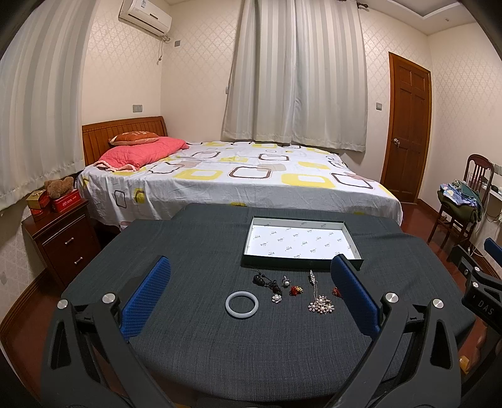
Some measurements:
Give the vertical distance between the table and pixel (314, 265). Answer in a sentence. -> It's 18 mm up.
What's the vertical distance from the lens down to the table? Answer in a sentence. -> It's 351 mm up.
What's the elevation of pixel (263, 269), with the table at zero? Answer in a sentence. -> It's 0 mm up.
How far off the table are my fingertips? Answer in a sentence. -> I'd estimate 266 mm.
